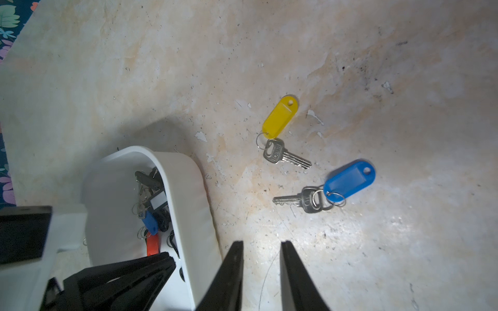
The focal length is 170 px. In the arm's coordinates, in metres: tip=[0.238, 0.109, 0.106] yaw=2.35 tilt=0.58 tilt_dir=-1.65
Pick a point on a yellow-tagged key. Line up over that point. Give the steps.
Yellow-tagged key: pixel (284, 111)
Spot straight below the gripper: (292, 200)
Error right in the picture ≈ -0.009 m
Error up in the picture ≈ 0.088 m
Picture right, in the arm's axes = (cos(yaw), sin(yaw)) = (cos(2.35), sin(2.35)) = (-0.703, 0.711)
Picture up, in the arm's axes = (-sin(yaw), cos(yaw)) = (-0.711, -0.703)
Move = error right × picture right + error up × picture up = -0.009 × (-0.703, 0.711) + 0.088 × (-0.711, -0.703) = (-0.056, -0.068) m
New position = tip + move = (0.238, 0.109) + (-0.056, -0.068) = (0.182, 0.041) m
Length of the move = √((-0.056)² + (-0.068)²) = 0.088 m
Already lined up (within 0.02 m)? 0.088 ≥ 0.02, so no
